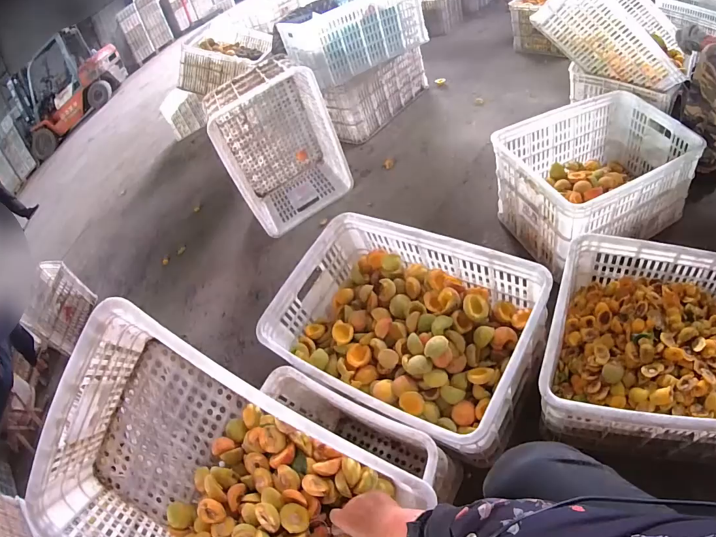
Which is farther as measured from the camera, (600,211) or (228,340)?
(228,340)

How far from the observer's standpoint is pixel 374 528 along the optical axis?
0.425m

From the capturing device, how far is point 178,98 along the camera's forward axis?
2354mm

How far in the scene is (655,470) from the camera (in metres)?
0.594

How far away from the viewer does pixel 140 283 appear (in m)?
1.614

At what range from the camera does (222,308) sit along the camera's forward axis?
129.5 cm

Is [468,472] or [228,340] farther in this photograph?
[228,340]

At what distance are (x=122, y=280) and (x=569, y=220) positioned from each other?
73.12 inches

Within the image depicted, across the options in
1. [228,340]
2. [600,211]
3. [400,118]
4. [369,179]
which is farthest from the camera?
[400,118]

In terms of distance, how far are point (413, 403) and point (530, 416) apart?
264 millimetres

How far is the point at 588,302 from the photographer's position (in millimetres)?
723

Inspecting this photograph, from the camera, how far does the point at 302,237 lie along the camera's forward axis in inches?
55.18

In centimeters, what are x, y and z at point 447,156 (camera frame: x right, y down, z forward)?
(30.8, -40.6, 138.7)

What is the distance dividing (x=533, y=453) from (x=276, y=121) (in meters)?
1.394

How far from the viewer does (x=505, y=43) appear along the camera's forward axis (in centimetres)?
192.3

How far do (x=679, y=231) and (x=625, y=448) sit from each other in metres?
0.765

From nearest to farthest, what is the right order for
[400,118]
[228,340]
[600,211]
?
[600,211] < [228,340] < [400,118]

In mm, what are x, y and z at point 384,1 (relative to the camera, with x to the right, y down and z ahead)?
(15, -1007, 1291)

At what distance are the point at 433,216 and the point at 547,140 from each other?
429mm

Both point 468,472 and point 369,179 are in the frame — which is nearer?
point 468,472

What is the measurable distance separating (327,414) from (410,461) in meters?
0.216

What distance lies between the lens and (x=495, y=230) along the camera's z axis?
3.693 feet

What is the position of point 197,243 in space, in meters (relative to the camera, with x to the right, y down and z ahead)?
(-0.709, -0.111, 1.637)
